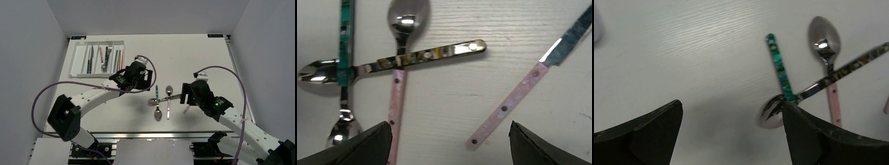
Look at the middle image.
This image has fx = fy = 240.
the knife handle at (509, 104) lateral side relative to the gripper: Right
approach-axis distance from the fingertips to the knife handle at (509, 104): 71 mm
